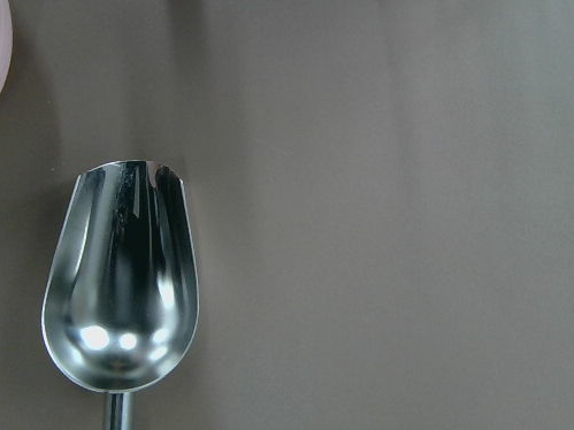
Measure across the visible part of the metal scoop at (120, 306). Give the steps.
True size ≈ 15.1 cm
Opposite edges: (102, 391), (153, 162)
Size in the image = √((153 − 102)² + (391 − 162)²) = 235 px
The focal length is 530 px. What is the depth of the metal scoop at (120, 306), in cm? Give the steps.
Distance from the camera = focal length × true size ÷ size in the image = 530 × 15.1 ÷ 235 = 34.1 cm
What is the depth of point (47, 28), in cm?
37.9
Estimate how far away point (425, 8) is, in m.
0.39
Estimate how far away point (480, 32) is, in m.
0.39
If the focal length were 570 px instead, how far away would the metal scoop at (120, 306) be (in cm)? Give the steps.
Distance from the camera = focal length × true size ÷ size in the image = 570 × 15.1 ÷ 235 = 36.6 cm
